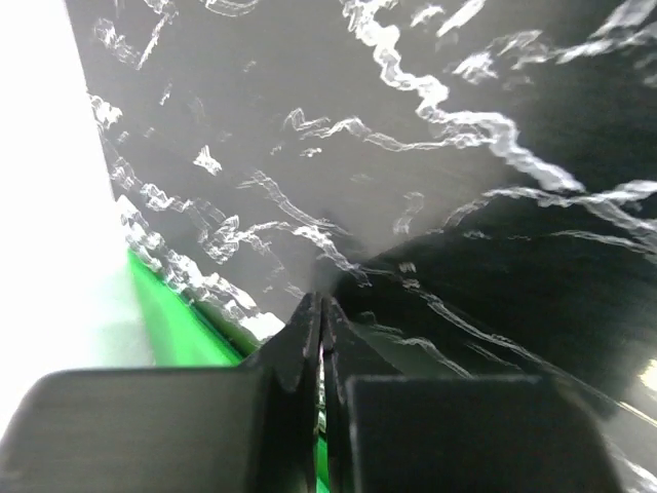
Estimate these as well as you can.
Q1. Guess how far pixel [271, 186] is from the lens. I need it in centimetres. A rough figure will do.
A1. About 15 centimetres.

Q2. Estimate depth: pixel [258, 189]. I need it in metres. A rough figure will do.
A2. 0.16 metres, roughly.

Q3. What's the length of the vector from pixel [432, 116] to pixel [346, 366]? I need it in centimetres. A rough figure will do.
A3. My estimate is 6 centimetres.

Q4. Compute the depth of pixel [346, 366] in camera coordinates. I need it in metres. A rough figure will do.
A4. About 0.08 metres.

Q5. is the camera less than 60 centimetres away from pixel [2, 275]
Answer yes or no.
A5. Yes

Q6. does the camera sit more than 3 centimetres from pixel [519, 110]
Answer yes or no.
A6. Yes

